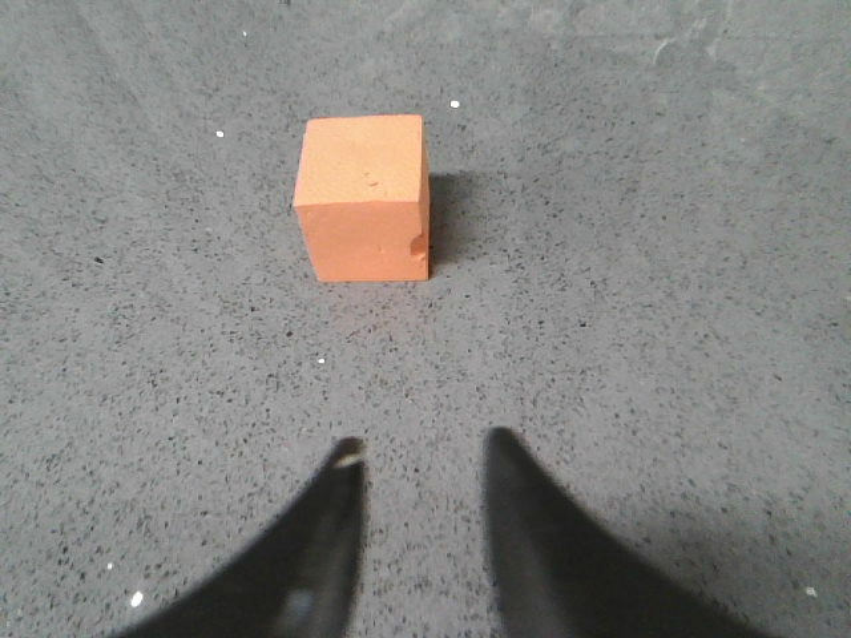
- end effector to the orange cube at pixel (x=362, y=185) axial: 0.208 meters
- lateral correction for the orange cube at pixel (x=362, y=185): left
